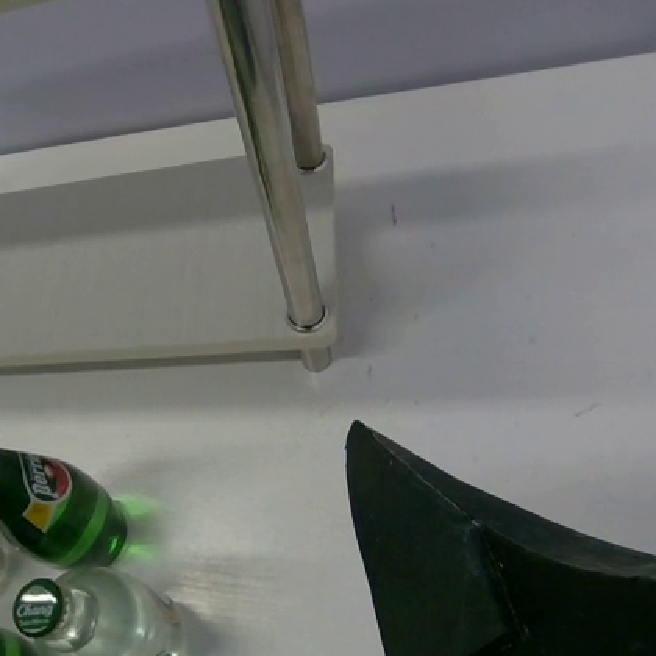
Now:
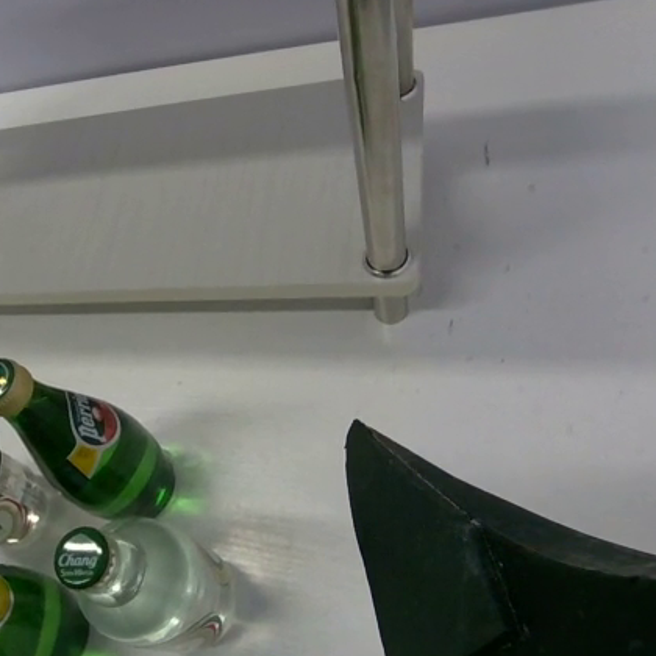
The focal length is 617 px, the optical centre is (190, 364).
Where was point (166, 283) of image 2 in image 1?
[110, 344]
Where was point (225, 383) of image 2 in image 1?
[170, 434]
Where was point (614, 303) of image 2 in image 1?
[507, 345]
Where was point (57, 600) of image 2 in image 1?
[17, 653]
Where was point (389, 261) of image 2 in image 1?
[308, 318]
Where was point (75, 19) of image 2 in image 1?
[17, 98]
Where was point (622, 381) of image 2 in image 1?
[517, 414]
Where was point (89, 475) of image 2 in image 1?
[44, 529]
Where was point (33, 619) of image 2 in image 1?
out of view
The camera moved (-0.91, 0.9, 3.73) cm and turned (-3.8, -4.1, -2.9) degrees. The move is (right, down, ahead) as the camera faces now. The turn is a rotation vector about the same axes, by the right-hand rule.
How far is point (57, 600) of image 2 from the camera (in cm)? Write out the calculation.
In image 1: (17, 653)
Lens distortion: small
With the camera's turn undone = (17, 653) rotated by (3.8, 4.1, 2.9) degrees = (55, 592)
Disparity in y = 592 - 600 = -8 px, too small to triangulate
Depth ≈ 38.6 cm
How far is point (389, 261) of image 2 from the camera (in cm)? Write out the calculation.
In image 1: (308, 318)
Lens distortion: small
With the camera's turn undone = (308, 318) rotated by (3.8, 4.1, 2.9) degrees = (359, 283)
Disparity in x = 359 - 389 = -30 px
Pixels from centre = 359 - 190 = 169 px
Depth = (focal length · move right - pixels from centre · move ahead) / disparity = (617 · (-0.91) - 169 · 3.73) / (-30) = (-561.47 - 630.37) / (-30) = -1191.84 / (-30) = 39.7 cm
